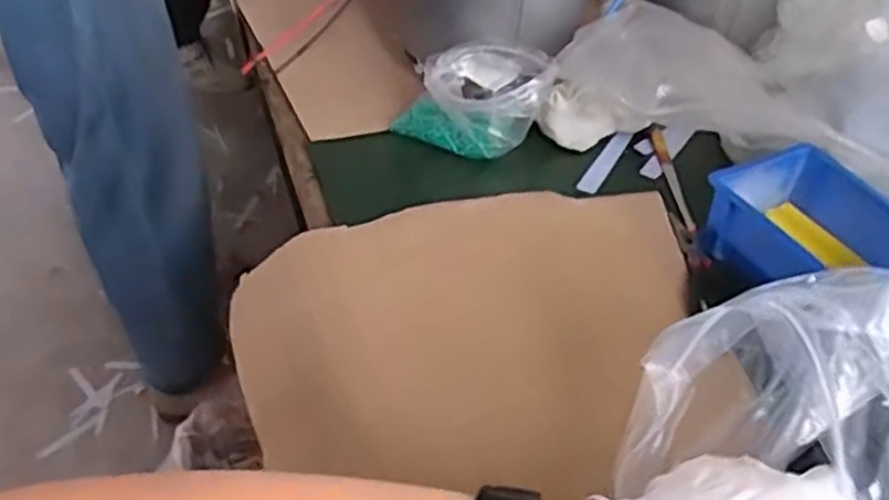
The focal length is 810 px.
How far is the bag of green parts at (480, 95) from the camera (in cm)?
61.0
